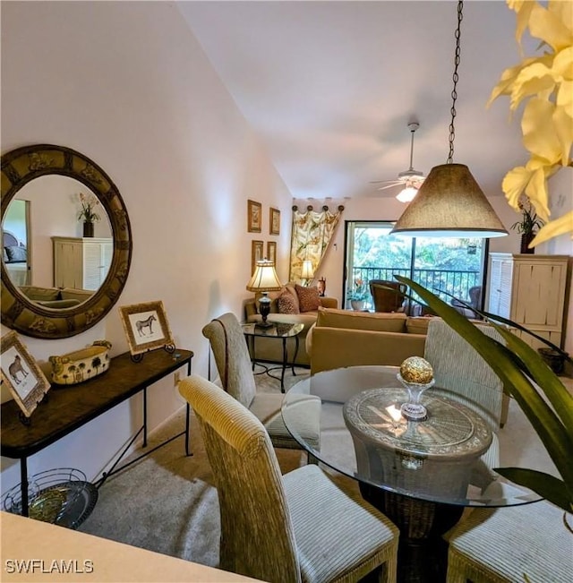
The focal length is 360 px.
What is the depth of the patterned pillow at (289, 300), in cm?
459.8
